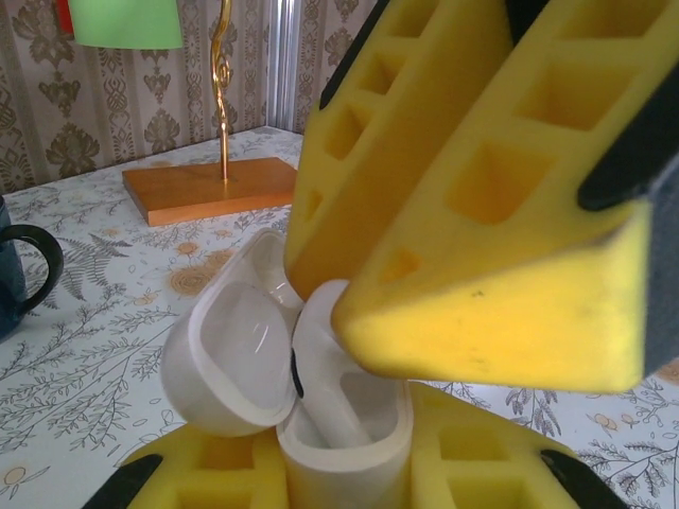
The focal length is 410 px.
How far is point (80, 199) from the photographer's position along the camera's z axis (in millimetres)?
458

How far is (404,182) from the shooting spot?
0.229 feet

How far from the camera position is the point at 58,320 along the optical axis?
294 millimetres

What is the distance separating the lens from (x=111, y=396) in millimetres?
247

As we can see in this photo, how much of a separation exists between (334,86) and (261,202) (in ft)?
1.388

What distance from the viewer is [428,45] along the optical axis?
63 mm

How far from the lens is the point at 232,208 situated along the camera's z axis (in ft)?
1.550

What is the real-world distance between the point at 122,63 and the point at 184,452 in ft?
2.002

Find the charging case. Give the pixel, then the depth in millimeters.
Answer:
[355,419], 62 millimeters

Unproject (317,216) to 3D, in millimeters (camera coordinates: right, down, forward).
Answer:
(-4, -6, 68)

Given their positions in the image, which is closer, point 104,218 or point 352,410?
point 352,410

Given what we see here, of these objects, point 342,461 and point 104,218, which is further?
point 104,218

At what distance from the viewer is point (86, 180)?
501 mm

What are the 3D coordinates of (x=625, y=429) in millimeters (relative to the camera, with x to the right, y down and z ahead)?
(190, 118, 275)

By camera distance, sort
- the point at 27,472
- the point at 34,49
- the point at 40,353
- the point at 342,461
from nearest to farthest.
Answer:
1. the point at 342,461
2. the point at 27,472
3. the point at 40,353
4. the point at 34,49

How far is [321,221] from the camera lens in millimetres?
66

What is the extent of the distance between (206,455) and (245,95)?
0.794 m
